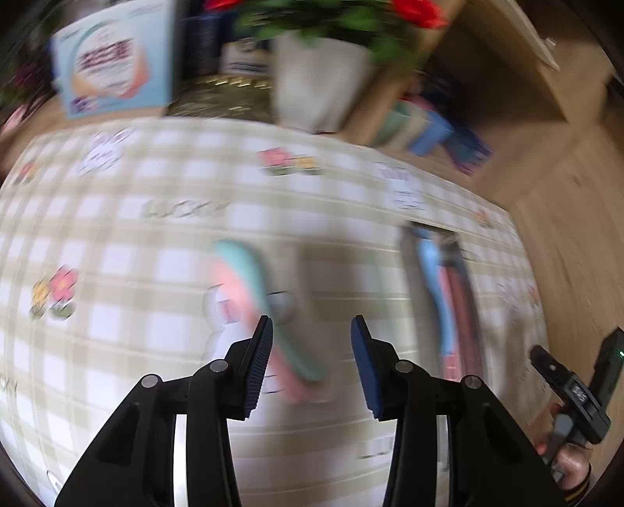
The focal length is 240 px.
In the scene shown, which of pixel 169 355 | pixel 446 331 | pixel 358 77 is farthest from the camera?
pixel 358 77

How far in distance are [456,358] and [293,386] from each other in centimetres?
20.4

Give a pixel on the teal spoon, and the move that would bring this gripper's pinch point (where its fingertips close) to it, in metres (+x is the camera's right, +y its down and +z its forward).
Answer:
(248, 268), offset (-0.057, -0.027, 0.086)

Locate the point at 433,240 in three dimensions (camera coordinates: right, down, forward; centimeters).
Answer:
(16.1, -2.4, 28.5)

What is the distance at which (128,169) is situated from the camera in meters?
0.216

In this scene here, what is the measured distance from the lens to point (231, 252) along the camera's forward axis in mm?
217

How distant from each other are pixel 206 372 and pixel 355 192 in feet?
0.940

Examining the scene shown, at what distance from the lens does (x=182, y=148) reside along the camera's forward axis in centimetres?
25.4

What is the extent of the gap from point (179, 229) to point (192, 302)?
2.97 inches

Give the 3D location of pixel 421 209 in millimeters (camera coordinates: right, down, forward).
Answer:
(176, -79, 346)

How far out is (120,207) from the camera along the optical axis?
0.196 metres

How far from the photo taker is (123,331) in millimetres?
152

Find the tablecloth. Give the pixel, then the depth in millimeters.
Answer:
(117, 273), 170 millimeters

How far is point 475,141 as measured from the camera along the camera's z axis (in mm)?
464

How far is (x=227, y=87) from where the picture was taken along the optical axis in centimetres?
39.1

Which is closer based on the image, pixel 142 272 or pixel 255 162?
pixel 142 272

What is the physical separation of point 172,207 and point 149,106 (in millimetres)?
292

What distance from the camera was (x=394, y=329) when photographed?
236 mm

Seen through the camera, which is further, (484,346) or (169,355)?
(484,346)
